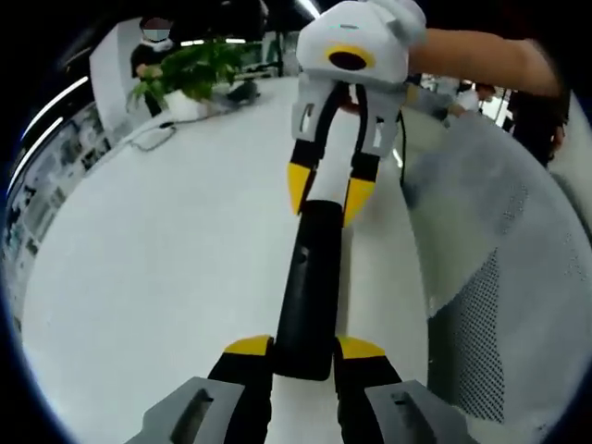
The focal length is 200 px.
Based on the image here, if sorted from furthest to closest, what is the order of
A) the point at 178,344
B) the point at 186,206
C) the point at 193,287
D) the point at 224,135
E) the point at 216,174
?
the point at 224,135 → the point at 216,174 → the point at 186,206 → the point at 193,287 → the point at 178,344

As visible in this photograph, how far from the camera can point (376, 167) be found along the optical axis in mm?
149

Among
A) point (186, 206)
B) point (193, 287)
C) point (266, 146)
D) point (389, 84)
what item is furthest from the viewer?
point (266, 146)

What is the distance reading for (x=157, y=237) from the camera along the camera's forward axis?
0.198m

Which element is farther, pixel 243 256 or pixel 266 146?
pixel 266 146

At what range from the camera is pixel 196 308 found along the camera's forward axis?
150 mm

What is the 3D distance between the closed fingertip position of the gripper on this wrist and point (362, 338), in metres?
0.058

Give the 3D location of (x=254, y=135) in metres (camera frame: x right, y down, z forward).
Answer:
(-0.106, -0.215, 0.357)

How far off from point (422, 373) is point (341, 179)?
24.7 cm

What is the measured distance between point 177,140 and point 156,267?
408 mm

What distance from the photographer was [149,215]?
0.221 metres

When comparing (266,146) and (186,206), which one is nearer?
(186,206)

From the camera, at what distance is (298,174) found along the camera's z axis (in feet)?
0.546

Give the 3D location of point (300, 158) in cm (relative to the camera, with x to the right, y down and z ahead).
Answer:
(-0.5, -6.9, 16.0)

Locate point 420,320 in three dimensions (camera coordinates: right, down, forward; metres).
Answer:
(0.103, 0.073, 0.144)

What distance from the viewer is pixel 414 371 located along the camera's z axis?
11.7 cm

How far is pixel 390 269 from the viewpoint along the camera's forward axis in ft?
0.577

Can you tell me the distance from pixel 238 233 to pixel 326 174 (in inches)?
5.82

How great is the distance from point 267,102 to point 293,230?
0.590m

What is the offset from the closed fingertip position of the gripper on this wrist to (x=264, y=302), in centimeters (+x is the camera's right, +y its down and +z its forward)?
(-3.3, 0.3, 3.4)

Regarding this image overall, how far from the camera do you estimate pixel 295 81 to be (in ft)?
2.987

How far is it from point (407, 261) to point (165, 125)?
0.822 meters

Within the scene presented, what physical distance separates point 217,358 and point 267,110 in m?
0.591

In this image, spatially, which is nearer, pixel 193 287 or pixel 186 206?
pixel 193 287

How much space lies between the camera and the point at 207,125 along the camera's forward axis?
433 millimetres

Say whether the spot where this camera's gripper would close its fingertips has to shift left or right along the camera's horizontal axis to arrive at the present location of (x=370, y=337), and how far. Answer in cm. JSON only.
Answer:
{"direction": "right", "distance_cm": 5.5}

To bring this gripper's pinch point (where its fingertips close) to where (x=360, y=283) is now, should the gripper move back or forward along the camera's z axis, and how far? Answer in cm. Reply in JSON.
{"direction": "forward", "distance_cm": 4.4}
